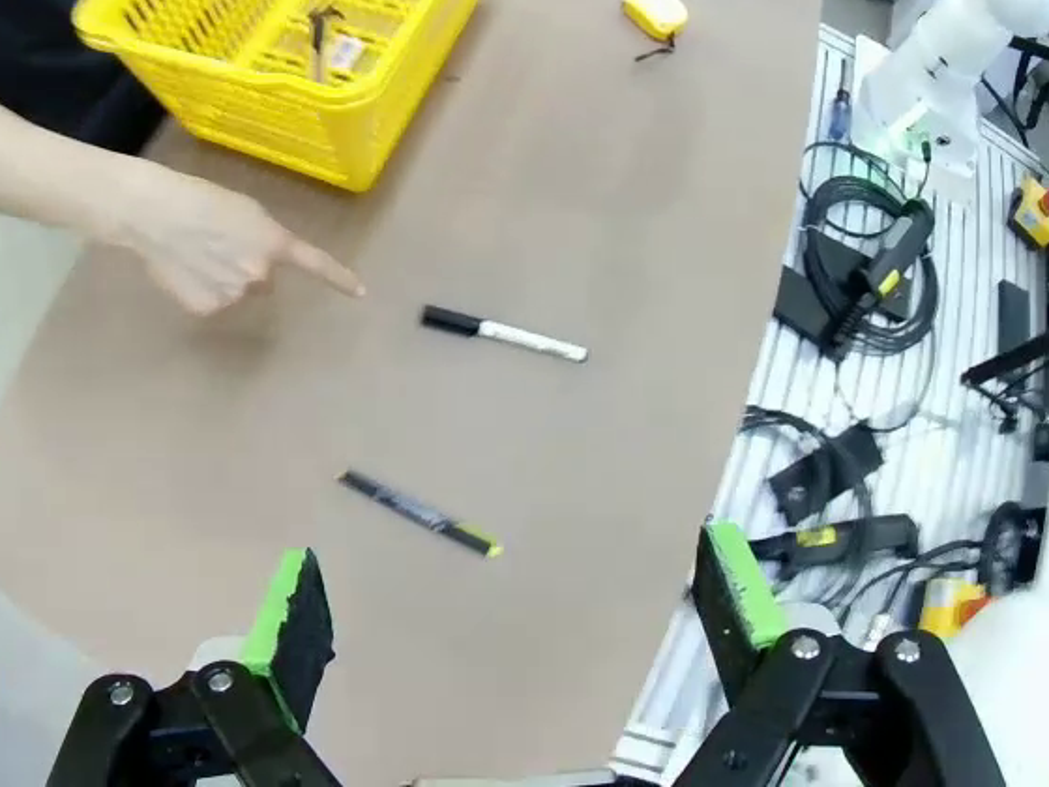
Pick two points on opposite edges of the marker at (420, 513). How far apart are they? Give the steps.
True size: about 13.2 cm
Opposite edges: (343, 475), (499, 553)
Size in the image = sqrt((499 - 343)^2 + (553 - 475)^2) = 174 px
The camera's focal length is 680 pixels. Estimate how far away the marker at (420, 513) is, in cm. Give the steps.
Depth = focal length * true size / size in the image = 680 * 13.2 / 174 = 51.6 cm
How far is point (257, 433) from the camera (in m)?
0.516
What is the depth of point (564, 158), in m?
0.599
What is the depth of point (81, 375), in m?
0.521
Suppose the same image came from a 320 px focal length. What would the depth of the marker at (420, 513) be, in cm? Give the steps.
Depth = focal length * true size / size in the image = 320 * 13.2 / 174 = 24.3 cm
